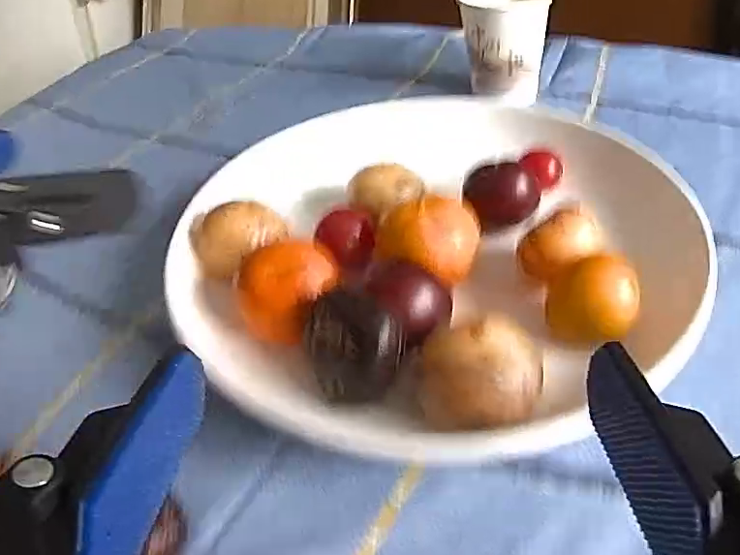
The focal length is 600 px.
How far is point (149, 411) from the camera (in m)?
0.090
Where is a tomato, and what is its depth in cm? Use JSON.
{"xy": [541, 166], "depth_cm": 32.2}
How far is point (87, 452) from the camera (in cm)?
7.6
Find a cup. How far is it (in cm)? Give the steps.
Pixel: (504, 16)
Edge pixels: (463, 35), (543, 48)
Size in pixels = sqrt((543 - 463)^2 + (48 - 35)^2) = 81 px
Actual size ≈ 6.1 cm
Distance = focal length * actual size / size in pixels = 600 * 6.1 / 81 = 45.2 cm
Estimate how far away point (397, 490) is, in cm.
19.7
